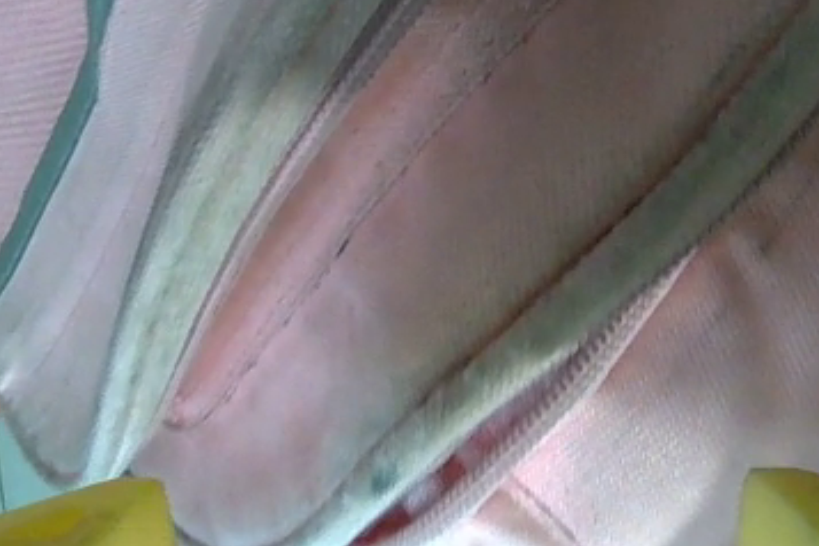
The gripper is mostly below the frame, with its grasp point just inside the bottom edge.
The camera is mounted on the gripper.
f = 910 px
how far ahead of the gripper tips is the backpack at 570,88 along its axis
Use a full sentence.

Only counting the approach direction, the backpack at 570,88 is forward of the fingertip plane by 0.032m.

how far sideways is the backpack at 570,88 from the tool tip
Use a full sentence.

Taken left-right from the claw, the backpack at 570,88 is located 0.014m to the right.

